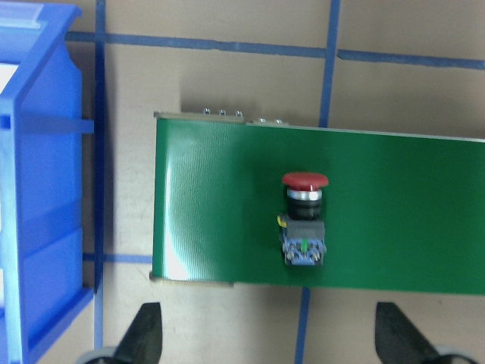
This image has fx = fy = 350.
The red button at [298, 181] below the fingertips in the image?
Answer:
No.
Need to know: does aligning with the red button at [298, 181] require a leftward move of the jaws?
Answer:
No.
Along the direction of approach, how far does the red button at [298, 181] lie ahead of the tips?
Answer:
Still 152 millimeters.
